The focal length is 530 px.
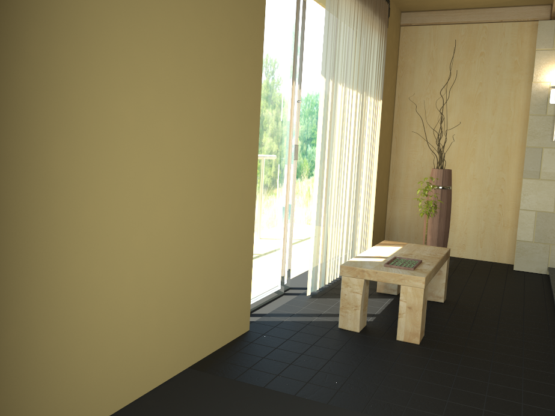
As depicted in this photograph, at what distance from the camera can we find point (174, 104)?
7.60 feet

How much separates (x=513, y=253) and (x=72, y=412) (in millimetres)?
4853

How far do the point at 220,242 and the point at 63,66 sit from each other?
1.28m

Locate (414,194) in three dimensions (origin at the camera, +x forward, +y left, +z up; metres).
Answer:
(5.96, -1.54, 0.15)

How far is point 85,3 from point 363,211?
366cm

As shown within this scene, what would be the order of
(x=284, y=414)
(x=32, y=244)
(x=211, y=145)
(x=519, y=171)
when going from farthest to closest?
(x=519, y=171), (x=211, y=145), (x=284, y=414), (x=32, y=244)

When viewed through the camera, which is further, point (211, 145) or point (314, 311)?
point (314, 311)

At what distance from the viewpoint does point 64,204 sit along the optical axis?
1823mm

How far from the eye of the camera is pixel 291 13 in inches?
146

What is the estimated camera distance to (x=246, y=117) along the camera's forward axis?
2.91 metres

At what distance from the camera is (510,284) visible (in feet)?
15.4

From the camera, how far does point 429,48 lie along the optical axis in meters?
5.77

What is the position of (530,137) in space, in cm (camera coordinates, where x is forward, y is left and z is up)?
(512, -245, 69)

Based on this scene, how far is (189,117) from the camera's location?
2.43 metres

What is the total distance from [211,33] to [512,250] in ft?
14.2

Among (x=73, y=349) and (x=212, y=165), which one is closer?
(x=73, y=349)

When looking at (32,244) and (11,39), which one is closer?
(11,39)

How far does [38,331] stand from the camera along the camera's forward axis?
1779 mm

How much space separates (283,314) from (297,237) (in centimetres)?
307

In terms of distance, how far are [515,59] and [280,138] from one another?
3122mm

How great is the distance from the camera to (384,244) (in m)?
4.09

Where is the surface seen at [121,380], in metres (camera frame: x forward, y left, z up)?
(2.19, 0.63, -0.70)

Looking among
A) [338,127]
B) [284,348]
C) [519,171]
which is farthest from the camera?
[519,171]
